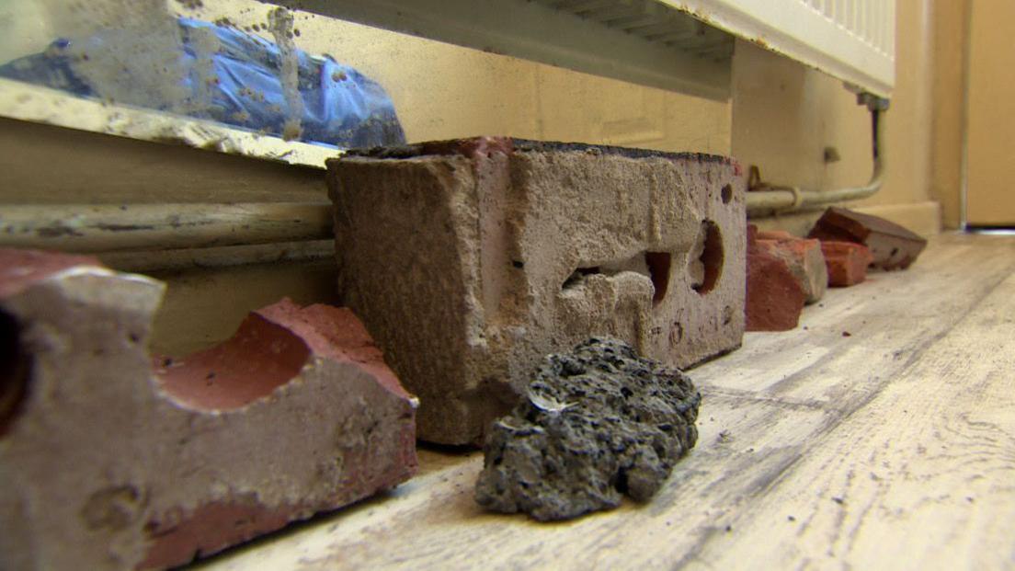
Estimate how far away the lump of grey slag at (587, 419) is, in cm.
24.3
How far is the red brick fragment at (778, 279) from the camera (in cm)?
50.5
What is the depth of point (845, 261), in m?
0.689
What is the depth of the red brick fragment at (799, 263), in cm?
56.2
